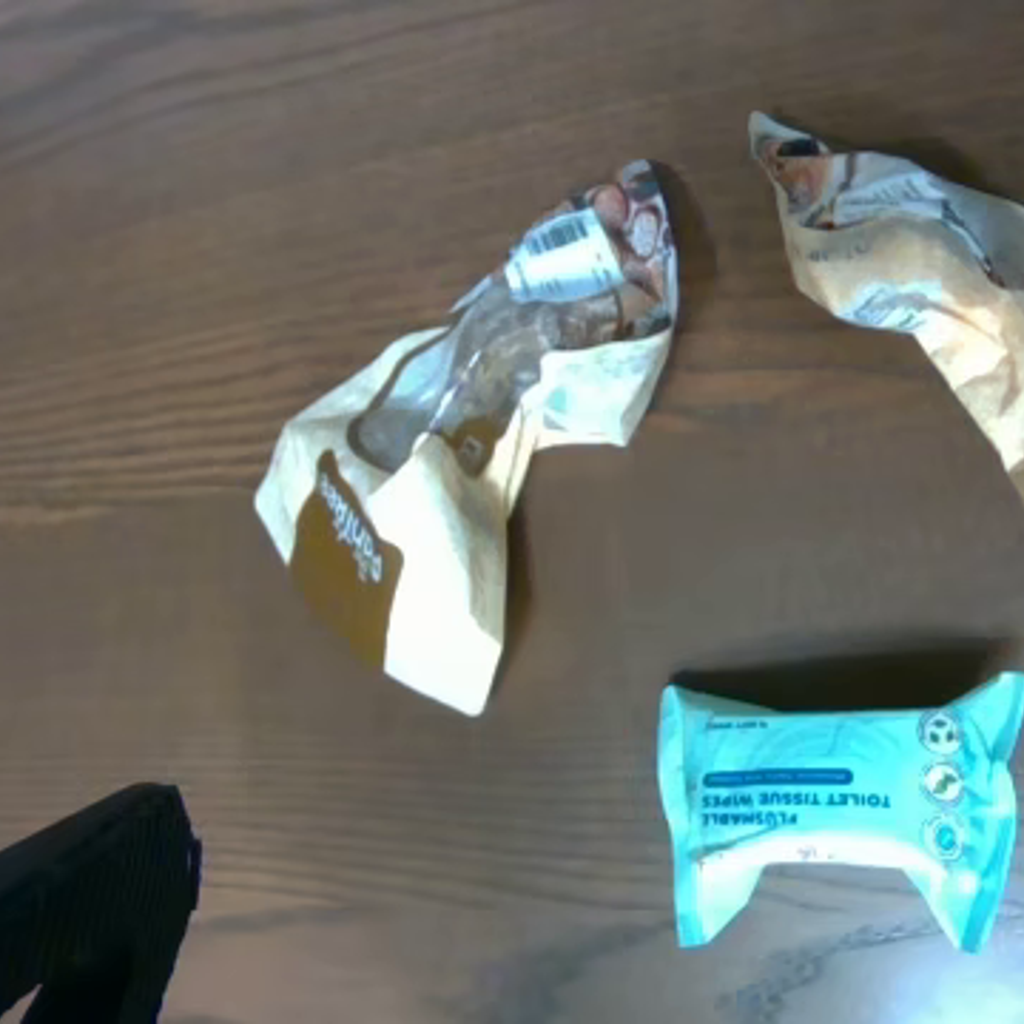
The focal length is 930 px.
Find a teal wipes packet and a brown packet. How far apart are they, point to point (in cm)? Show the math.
Teal wipes packet: at (854, 786), depth ≈ 28.5 cm
Brown packet: at (399, 467), depth ≈ 33.9 cm
Difference in the image plane ≈ 18.4 cm
Depth difference = 33.9 - 28.5 = 5.4 cm
Total distance = sqrt(difference in the image plane^2 + depth difference^2) = sqrt(18.4^2 + 5.4^2) = 19.2 cm
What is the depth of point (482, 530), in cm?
34.3
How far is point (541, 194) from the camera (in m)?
0.39
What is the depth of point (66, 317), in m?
0.47
